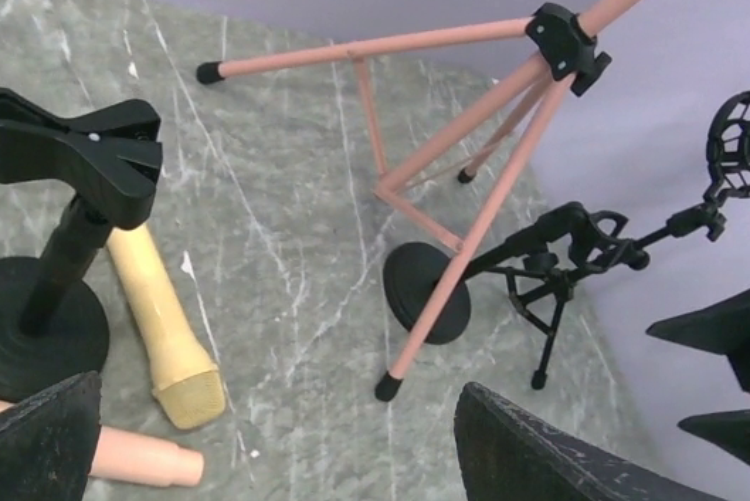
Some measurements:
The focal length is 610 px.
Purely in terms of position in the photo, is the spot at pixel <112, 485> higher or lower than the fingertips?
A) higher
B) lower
B
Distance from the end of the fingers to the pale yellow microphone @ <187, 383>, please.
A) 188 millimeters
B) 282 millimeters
B
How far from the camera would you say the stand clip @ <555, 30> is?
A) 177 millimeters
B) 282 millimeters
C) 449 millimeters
C
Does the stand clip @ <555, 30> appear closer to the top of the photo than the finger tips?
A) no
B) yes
B
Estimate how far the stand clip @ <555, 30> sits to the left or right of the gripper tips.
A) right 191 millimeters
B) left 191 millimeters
A
